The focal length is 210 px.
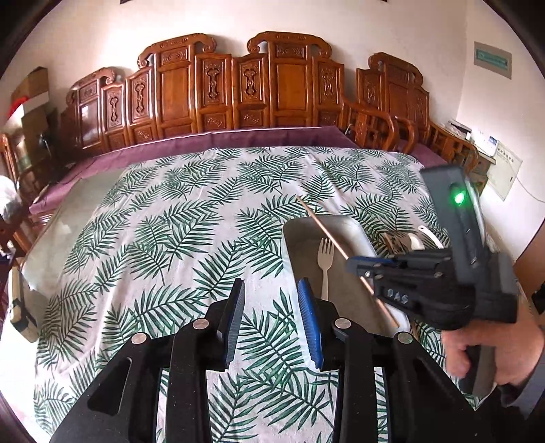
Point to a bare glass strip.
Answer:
[51, 238]

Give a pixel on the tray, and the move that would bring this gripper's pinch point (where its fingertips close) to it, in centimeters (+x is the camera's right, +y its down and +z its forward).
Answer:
(354, 228), offset (12.9, -4.0, 18.0)

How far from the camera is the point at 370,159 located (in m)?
0.62

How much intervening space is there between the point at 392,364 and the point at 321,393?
18.8cm

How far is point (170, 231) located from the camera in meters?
0.36

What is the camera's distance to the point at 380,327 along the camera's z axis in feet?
0.77

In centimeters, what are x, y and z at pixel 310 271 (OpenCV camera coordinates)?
(5.7, 5.8, 30.4)

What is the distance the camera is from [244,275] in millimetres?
298

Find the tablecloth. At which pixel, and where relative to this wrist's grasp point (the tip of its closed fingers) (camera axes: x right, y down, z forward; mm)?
[170,238], offset (-183, -23, 215)

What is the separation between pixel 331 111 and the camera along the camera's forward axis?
114.1 centimetres

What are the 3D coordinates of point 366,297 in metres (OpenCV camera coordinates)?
(0.137, 0.094, 0.271)

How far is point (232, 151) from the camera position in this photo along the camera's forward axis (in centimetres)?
60.1

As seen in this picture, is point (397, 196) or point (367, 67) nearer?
point (397, 196)

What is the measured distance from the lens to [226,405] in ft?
0.55

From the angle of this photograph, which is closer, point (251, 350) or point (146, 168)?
point (251, 350)

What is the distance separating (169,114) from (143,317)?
124.1 centimetres

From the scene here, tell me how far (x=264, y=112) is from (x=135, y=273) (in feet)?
3.79

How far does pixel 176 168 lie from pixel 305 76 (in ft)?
3.36

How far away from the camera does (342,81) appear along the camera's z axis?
1.04 meters

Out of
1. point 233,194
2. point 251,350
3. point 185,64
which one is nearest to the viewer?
point 251,350
